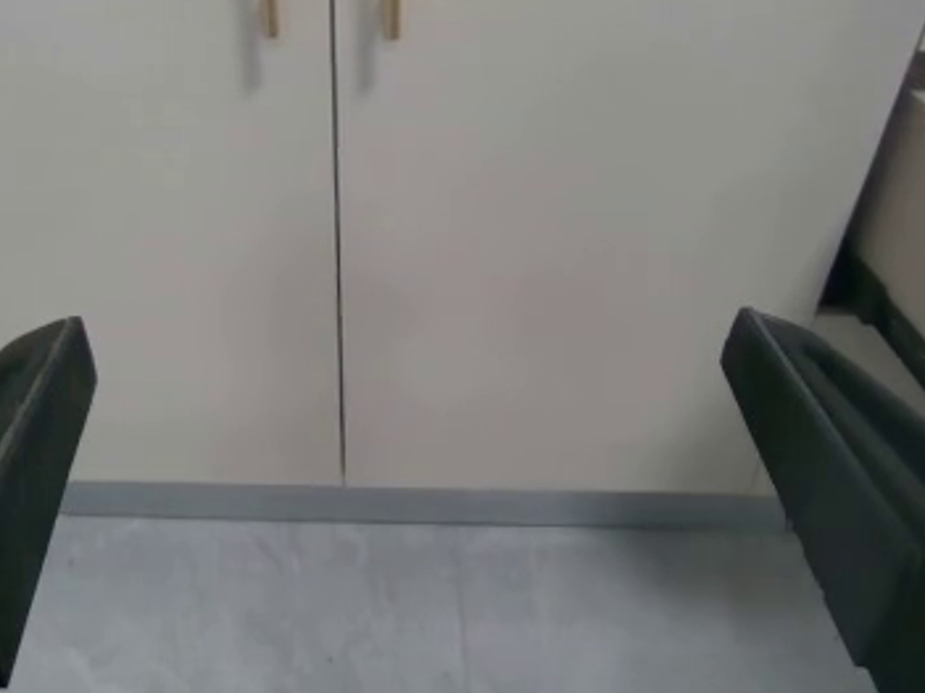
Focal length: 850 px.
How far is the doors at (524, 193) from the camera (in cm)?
65.9
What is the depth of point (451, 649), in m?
0.855
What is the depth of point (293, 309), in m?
0.740
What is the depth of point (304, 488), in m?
0.969
